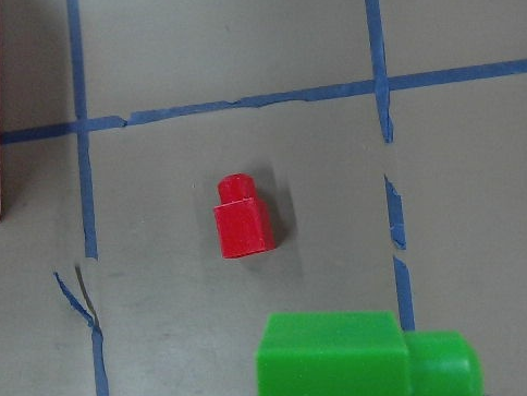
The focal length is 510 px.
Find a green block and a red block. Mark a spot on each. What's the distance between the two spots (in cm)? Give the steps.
Green block: pixel (347, 386), depth ≈ 12.3 cm
Red block: pixel (242, 215), depth ≈ 35.0 cm
Difference in the image plane ≈ 8.4 cm
Depth difference = 35.0 - 12.3 = 22.7 cm
Distance = sqrt(difference in the image plane^2 + depth difference^2) = sqrt(8.4^2 + 22.7^2) = 24.2 cm
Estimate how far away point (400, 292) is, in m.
0.36
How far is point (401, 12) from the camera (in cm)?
36.9
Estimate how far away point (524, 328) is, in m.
0.35
